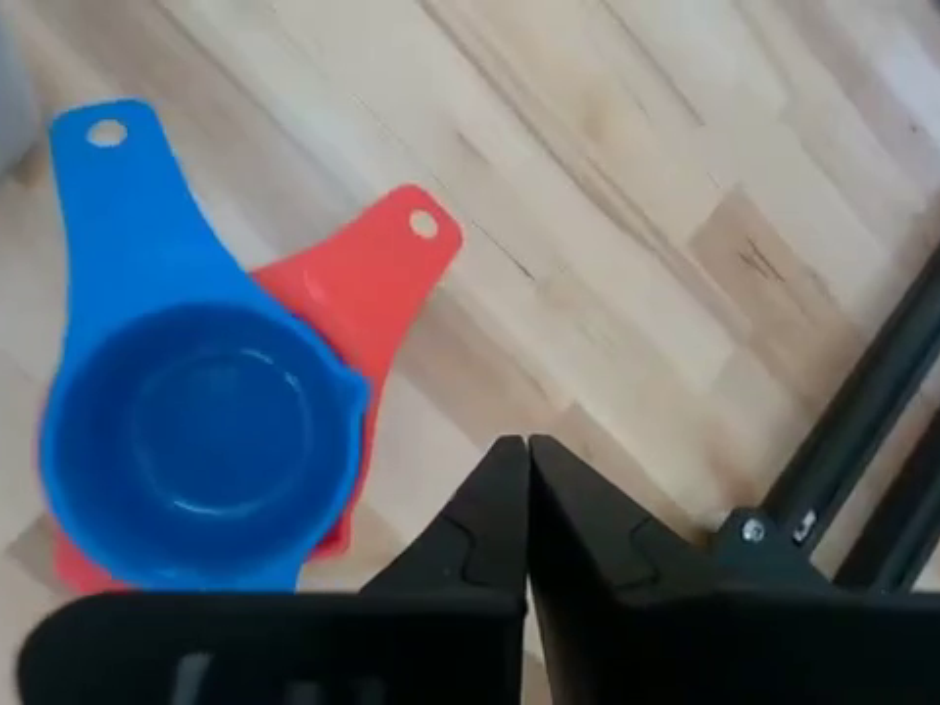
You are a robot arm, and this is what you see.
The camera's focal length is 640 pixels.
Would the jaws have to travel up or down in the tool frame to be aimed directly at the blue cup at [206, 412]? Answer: Down.
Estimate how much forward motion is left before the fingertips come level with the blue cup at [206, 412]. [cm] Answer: 9.6 cm.
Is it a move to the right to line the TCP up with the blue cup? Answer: No.
